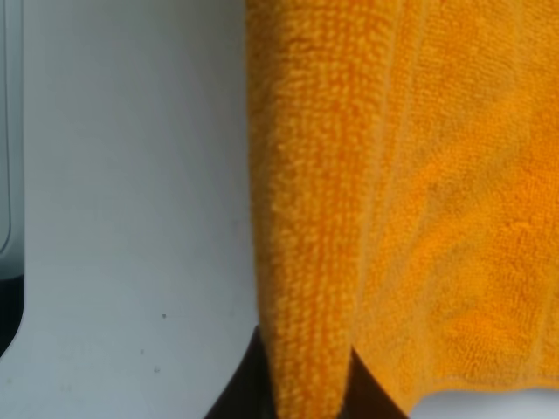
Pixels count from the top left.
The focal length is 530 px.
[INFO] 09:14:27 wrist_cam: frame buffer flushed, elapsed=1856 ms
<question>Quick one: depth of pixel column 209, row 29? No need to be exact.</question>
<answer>0.21 m</answer>
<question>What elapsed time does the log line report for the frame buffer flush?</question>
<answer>The log line reports an elapsed time of 1856 ms.</answer>
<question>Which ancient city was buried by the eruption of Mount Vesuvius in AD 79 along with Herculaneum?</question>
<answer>Pompeii</answer>
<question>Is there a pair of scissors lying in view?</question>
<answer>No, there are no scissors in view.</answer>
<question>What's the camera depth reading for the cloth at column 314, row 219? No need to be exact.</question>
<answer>0.10 m</answer>
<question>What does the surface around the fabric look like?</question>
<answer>It is a plain, pale surface with a few small dark specks.</answer>
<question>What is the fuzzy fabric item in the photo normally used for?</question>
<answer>It is normally used for drying or wiping things.</answer>
